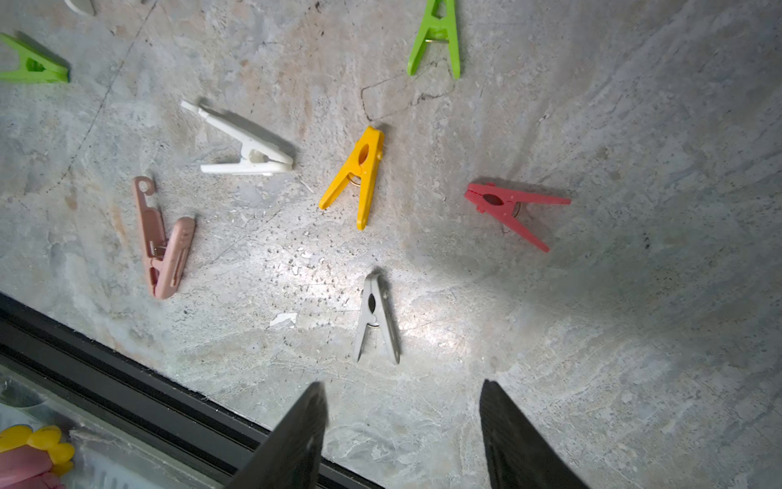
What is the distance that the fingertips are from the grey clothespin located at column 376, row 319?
It measures 9 centimetres.
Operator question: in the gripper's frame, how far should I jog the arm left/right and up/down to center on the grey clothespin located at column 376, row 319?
It's 2 centimetres to the left and 4 centimetres down.
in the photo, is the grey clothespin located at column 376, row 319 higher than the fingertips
Yes.
